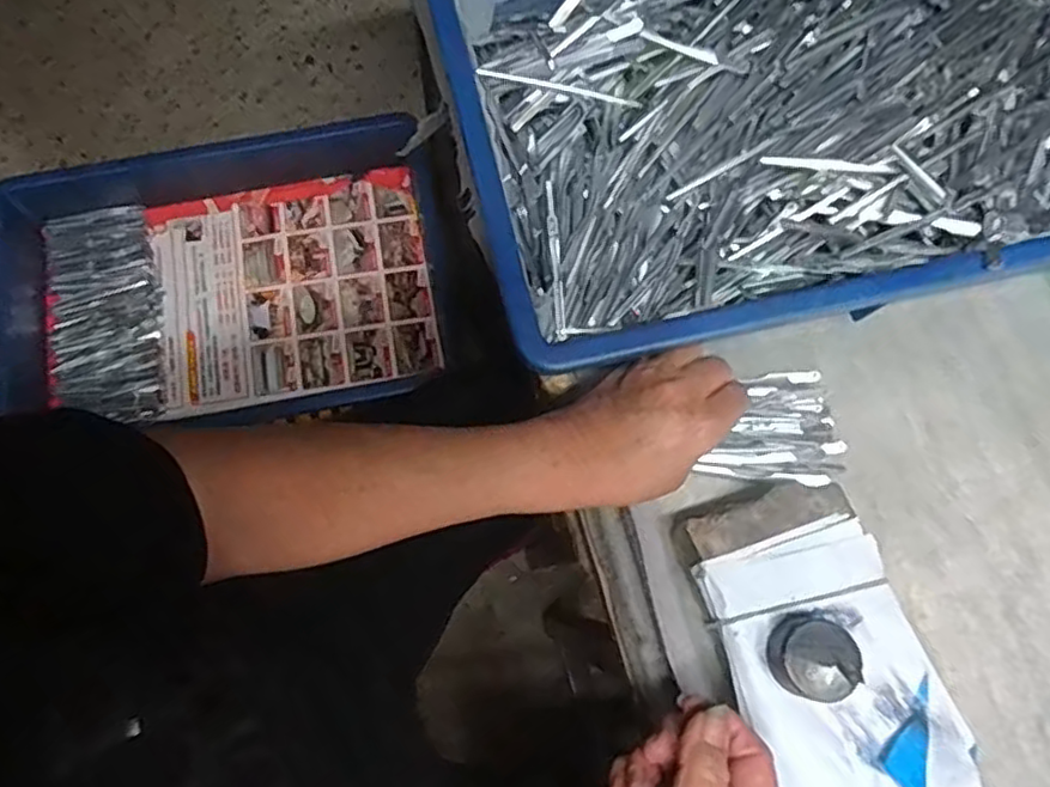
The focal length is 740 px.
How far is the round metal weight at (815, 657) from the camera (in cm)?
37.1
